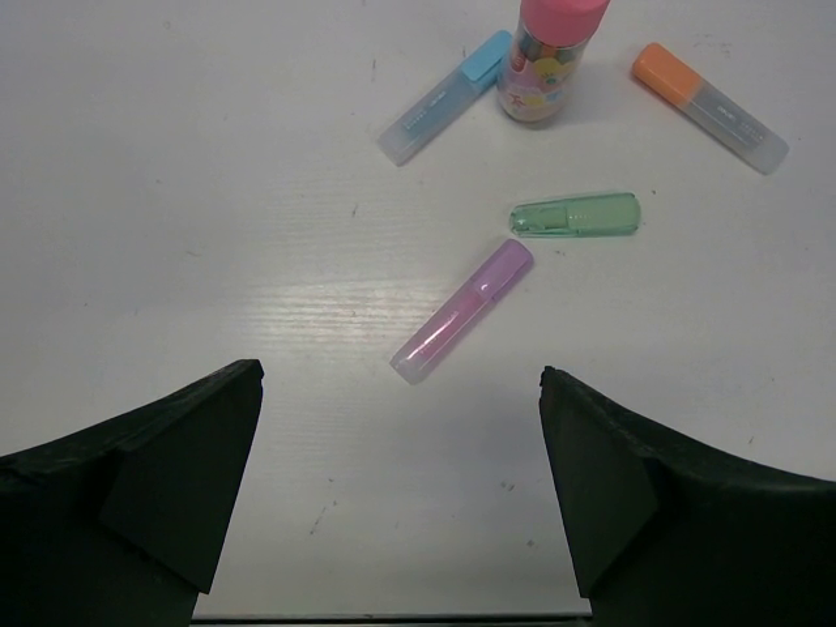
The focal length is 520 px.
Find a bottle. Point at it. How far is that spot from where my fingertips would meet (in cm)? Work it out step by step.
Where the fingertips would meet: at (396, 375), depth ≈ 14.9 cm
Bottle: at (555, 29), depth ≈ 25.0 cm
Forward = object depth − fingertip depth = 25.0 − 14.9 = 10.1 cm
Right of the fingertips ≈ 7.4 cm
Down from the fingertips ≈ -15.9 cm
Straight-line distance = √(forward² + right² + down²) = √(10.1² + 7.4² + (-15.9)²) = 20.2 cm
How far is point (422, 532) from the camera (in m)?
0.339
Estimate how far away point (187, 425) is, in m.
0.103
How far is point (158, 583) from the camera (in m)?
0.093
